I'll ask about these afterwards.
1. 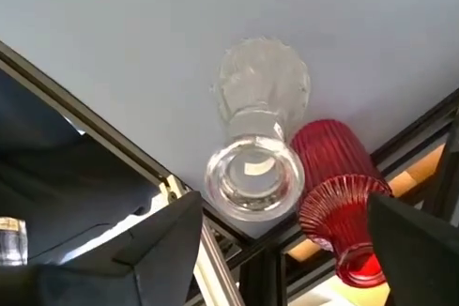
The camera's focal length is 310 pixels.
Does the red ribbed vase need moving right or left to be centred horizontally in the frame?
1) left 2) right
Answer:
1) left
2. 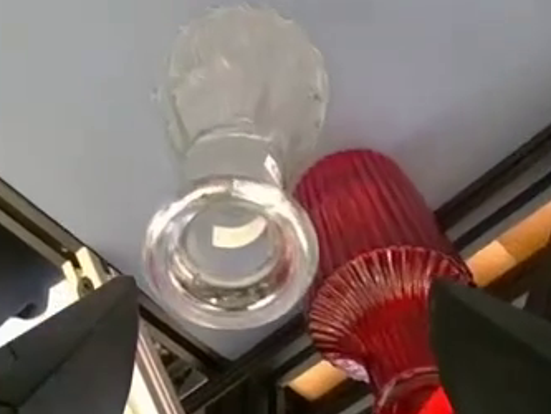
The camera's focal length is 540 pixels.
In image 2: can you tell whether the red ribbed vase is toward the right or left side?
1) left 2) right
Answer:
2) right
